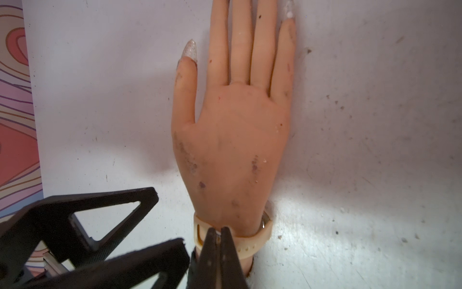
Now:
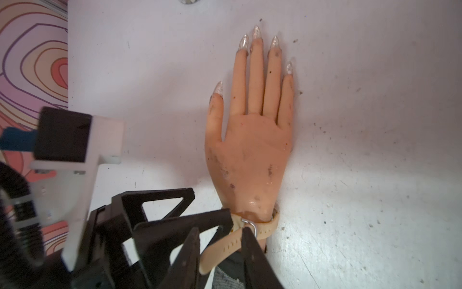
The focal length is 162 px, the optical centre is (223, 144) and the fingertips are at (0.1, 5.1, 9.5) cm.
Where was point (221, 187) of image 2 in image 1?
[189, 185]
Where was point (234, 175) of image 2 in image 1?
[204, 170]
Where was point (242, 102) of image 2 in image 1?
[222, 67]
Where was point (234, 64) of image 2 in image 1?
[212, 13]
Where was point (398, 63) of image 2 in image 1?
out of view
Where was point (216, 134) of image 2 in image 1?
[185, 114]
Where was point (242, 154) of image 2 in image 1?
[217, 141]
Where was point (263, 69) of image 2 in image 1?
[251, 16]
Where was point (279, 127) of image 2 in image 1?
[272, 100]
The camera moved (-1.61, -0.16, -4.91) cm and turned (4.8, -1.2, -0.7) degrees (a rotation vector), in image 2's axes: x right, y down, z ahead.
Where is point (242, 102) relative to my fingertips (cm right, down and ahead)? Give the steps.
Same point in image 1: (222, 67)
Lens distortion: small
With the camera's turn undone = (222, 67) rotated by (-4.8, 1.2, 0.7) degrees = (226, 83)
Shift in y = 83 − 102 = -19 px
Pixels from centre = 83 − 144 = -61 px
Depth = (focal length × move down − pixels from centre × move ahead) ÷ shift = (162 × (-0.16) − (-61) × (-4.91)) ÷ (-19) = (-25.92 − 299.51) ÷ (-19) = -325.43 ÷ (-19) = 17.1 cm
Right of the camera ≈ 2.0 cm
Down from the camera ≈ -4.2 cm
From the fingertips = (right, down, depth) − fingertips = (2.0, -4.2, 17.1) − (0.1, 5.1, 9.5) = (1.9, -9.3, 7.6) cm
Would closing now pinch that exact spot? no
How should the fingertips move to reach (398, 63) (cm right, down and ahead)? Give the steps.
Same point in image 1: out of view, so can't triangulate
Depth by eye ≈ 13.3 cm
Right of the camera ≈ 14.4 cm
Down from the camera ≈ -6.2 cm
From the fingertips = (right, down, depth) − fingertips = (14.4, -6.2, 13.3) − (0.1, 5.1, 9.5) = (14.3, -11.3, 3.8) cm
Would closing now pinch that exact spot? no
